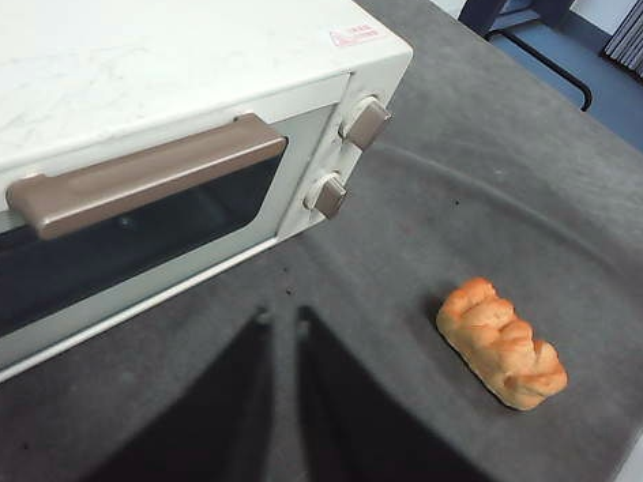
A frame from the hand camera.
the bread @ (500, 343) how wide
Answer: 2.2 in
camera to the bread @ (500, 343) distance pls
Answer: 18.8 in
